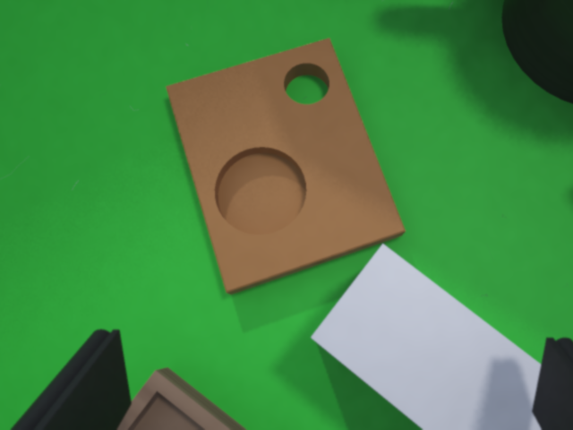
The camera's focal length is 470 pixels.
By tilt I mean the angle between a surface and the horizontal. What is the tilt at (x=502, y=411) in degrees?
0 deg.
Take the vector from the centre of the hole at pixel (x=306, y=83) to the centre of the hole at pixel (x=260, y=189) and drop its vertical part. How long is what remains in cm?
4 cm.
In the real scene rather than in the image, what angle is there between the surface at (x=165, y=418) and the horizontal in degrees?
0 deg.
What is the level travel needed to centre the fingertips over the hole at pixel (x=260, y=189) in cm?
6 cm.
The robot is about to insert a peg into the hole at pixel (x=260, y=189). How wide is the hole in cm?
3 cm.
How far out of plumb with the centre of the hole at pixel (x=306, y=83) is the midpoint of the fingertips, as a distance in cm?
10 cm.
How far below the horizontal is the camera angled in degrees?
75 deg.
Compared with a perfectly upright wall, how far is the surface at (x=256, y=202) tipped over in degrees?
90 deg.
